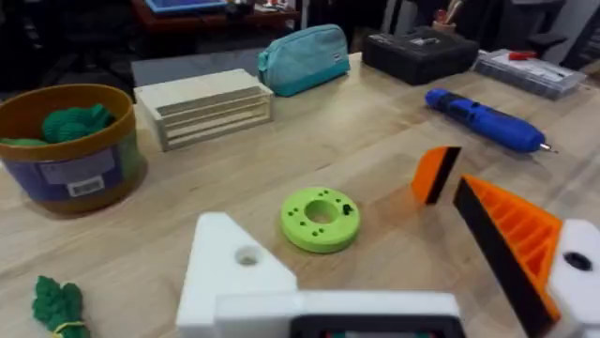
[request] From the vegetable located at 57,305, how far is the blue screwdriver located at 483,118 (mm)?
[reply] 604
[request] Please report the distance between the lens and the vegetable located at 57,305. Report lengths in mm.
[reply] 273
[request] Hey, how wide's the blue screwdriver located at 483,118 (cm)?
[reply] 5
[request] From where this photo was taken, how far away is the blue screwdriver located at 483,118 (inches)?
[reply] 22
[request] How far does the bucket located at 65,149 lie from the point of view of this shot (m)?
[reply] 0.32
